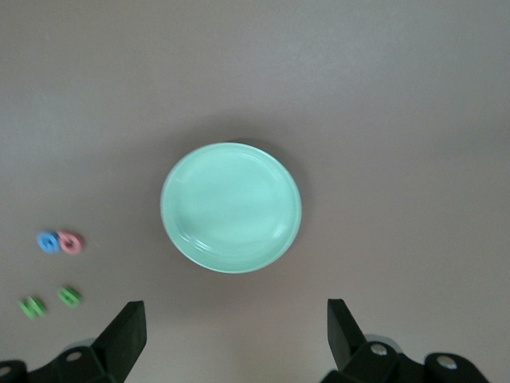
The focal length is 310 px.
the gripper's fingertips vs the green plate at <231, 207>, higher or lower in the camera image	Lower
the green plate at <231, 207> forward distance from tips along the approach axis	0.30 metres
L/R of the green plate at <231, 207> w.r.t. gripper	Left
